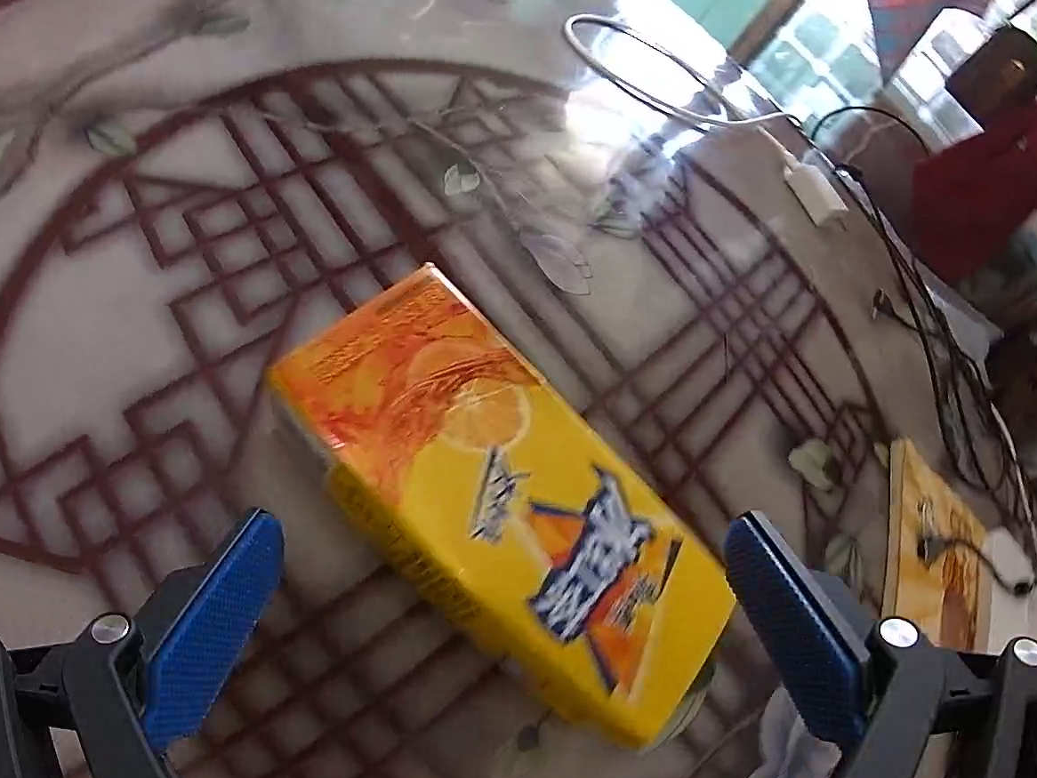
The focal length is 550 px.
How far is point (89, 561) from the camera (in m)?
0.110
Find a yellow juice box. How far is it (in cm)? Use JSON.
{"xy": [474, 477], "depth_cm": 12.6}
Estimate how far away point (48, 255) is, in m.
0.137
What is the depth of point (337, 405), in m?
0.121
